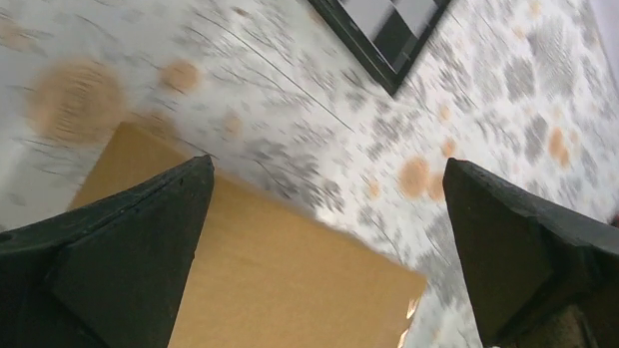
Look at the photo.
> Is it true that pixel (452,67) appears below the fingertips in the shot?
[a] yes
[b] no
[b]
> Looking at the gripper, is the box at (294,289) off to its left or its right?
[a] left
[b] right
[a]
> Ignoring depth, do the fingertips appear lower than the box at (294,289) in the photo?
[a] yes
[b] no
[b]
